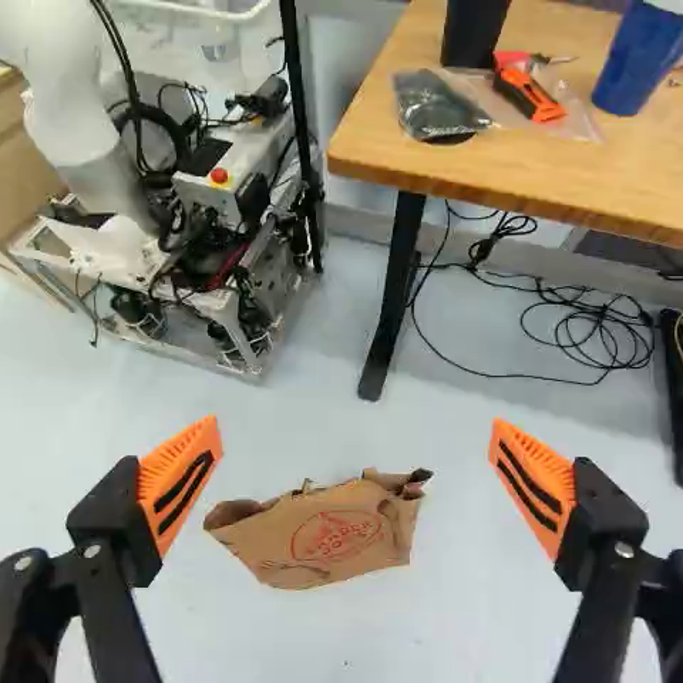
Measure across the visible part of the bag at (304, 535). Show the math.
Real span ≈ 32.6 cm
Edge pixels: (230, 552), (419, 509)
Apparent span = √((419 - 230)² + (552 - 509)²) = 194 px
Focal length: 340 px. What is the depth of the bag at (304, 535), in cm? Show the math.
Distance = focal length · real span / apparent span = 340 · 32.6 / 194 = 57.1 cm
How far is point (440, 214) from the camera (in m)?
1.063
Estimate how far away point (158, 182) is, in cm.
61.5
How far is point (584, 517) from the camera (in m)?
0.113
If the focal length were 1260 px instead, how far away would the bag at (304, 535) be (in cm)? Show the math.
Distance = focal length · real span / apparent span = 1260 · 32.6 / 194 = 211.7 cm
